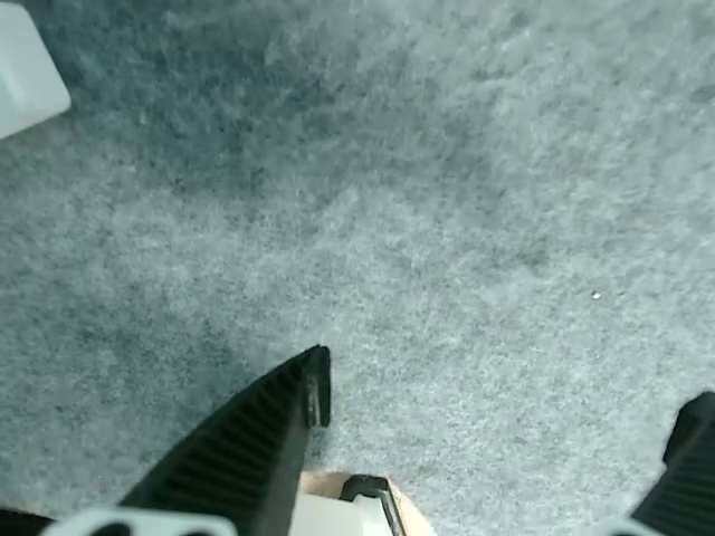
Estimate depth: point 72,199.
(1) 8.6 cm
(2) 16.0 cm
2
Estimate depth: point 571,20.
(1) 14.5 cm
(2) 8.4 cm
1
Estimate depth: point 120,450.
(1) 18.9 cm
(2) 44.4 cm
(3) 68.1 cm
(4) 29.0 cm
1
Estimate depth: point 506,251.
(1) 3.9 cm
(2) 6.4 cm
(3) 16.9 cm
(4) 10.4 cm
3
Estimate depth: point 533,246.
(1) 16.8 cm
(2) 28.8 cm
1
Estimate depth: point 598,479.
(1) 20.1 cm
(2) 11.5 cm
1
